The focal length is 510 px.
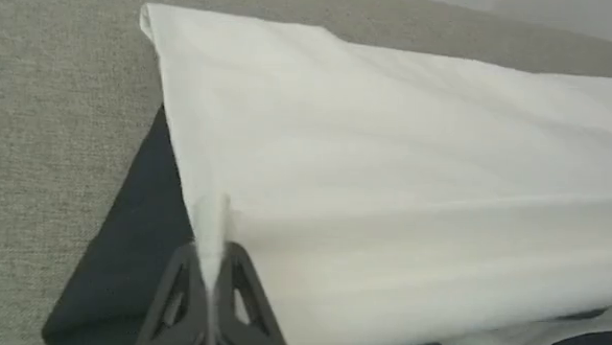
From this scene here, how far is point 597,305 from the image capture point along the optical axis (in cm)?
19.4

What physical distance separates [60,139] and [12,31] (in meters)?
0.078

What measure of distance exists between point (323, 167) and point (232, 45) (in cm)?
8.0

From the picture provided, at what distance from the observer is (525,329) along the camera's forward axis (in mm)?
199

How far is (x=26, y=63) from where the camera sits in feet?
0.689

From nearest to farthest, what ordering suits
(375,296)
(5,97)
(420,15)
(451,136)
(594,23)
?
1. (375,296)
2. (5,97)
3. (451,136)
4. (420,15)
5. (594,23)

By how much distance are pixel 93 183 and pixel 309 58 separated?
0.373 feet

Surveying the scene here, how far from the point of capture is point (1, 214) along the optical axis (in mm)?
155

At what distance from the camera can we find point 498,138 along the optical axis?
238 millimetres

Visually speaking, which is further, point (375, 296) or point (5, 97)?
point (5, 97)

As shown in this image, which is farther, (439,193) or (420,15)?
(420,15)

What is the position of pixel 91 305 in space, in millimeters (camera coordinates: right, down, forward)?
(-61, 38, 138)

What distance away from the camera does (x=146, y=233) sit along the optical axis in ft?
0.519

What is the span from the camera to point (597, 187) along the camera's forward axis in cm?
22.8

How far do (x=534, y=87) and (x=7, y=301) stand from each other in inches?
10.93

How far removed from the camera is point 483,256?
0.181 meters

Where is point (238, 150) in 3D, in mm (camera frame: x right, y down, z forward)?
(-24, -7, 176)

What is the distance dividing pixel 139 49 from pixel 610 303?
22.2 cm

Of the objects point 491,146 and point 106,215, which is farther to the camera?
point 491,146

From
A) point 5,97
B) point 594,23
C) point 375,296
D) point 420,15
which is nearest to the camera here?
point 375,296

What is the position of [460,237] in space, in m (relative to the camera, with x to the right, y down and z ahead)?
(0.051, 0.022, 0.181)

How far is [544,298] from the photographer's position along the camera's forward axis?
18.0cm

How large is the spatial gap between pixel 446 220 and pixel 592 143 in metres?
0.122
